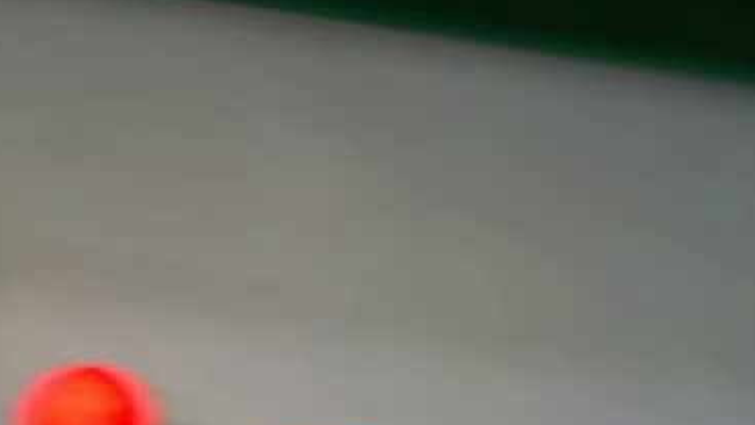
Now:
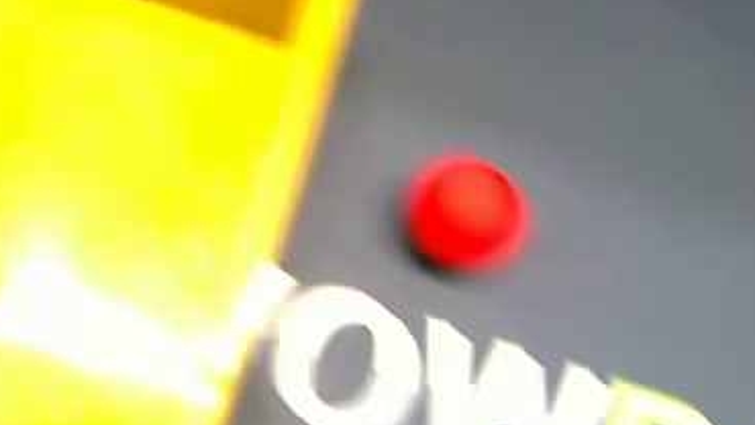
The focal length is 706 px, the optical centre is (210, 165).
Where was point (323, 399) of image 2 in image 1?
out of view
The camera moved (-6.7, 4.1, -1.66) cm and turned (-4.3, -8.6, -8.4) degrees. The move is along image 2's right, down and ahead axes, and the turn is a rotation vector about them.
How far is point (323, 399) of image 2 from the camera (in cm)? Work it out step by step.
In image 1: out of view, so can't triangulate
Depth ≈ 20.9 cm
